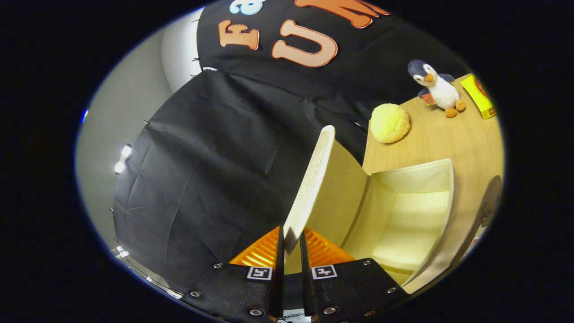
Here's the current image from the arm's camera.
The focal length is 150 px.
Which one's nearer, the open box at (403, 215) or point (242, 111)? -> The open box at (403, 215).
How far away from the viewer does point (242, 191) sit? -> About 73.3 centimetres.
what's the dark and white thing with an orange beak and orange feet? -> a toy penguin
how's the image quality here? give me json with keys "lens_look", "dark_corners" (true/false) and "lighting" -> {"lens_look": "fisheye", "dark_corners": true, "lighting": "bright indoor light"}
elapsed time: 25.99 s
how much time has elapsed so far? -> 25.99 s
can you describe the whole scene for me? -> a gripper with black and orange fingers is at the bottom of a round fisheye view, right by a cream-coloured open container. a penguin toy, a fuzzy yellow ball and a yellow item sit on a light wood surface to the right. black fabric hangs behind, with big colourful letters near the top.
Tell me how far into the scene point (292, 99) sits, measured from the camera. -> About 88.4 centimetres.
